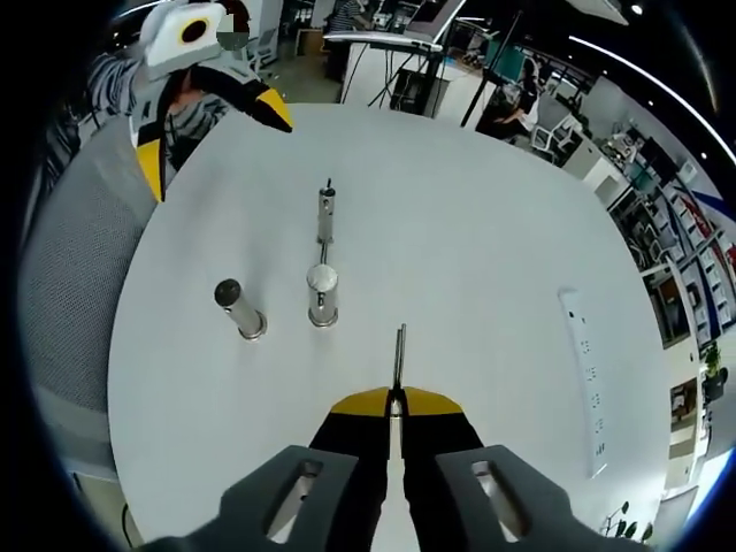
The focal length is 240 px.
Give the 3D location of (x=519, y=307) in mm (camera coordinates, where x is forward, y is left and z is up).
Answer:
(258, -163, -31)

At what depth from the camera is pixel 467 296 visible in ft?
0.815

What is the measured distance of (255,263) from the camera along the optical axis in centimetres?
21.2

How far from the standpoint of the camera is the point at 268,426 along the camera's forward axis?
15.0 cm

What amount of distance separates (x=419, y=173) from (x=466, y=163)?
0.124m

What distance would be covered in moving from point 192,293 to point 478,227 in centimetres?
34.8

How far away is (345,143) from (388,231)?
191 millimetres

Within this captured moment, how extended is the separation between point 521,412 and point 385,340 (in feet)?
0.540

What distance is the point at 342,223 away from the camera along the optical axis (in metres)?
0.257

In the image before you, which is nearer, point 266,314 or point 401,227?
point 266,314

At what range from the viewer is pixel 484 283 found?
10.31 inches

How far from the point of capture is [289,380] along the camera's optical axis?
0.566 feet

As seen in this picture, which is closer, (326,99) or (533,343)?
(533,343)

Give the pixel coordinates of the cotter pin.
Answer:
[399, 346]

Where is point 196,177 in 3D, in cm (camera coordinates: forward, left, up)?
(24.8, 26.7, 14.8)

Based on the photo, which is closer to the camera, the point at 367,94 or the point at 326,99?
the point at 367,94

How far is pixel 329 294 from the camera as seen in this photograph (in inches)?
6.03

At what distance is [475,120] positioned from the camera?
1693 millimetres
